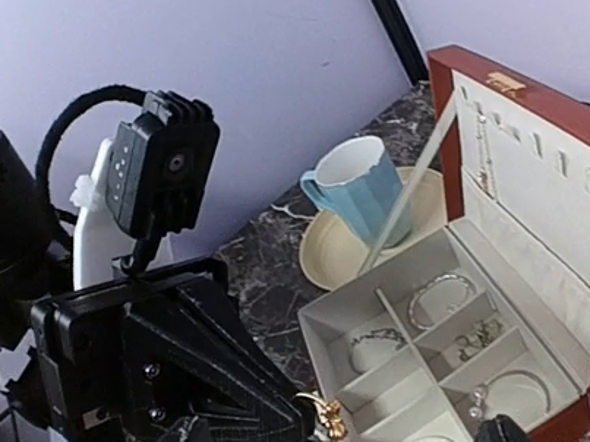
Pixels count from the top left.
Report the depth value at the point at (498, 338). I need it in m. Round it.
0.37
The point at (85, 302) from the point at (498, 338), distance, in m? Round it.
0.31
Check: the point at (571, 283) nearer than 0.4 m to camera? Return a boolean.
true
